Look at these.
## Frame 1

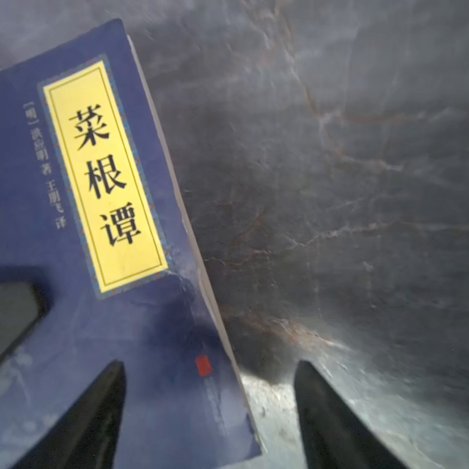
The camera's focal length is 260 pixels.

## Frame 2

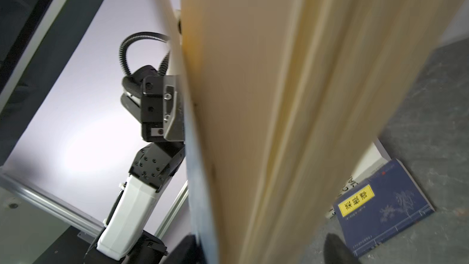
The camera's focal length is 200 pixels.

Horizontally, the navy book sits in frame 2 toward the right.
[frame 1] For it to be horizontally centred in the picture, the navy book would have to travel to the right.
